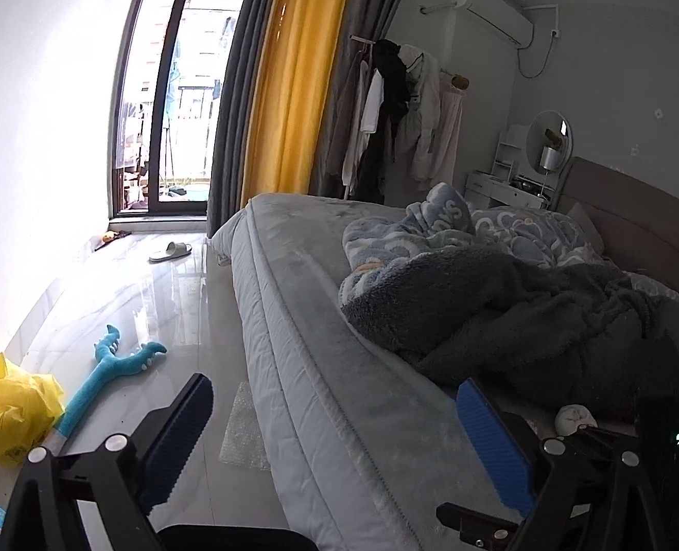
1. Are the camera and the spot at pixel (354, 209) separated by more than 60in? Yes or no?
no
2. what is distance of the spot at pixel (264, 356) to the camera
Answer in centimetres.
50.3cm or so.
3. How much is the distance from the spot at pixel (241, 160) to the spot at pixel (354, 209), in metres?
Roughly 0.929m.
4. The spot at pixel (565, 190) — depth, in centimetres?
Roughly 173.9cm from the viewpoint.
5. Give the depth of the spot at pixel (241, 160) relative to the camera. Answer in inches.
66.4in, roughly.
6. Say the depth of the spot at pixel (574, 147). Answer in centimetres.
Approximately 175.7cm.
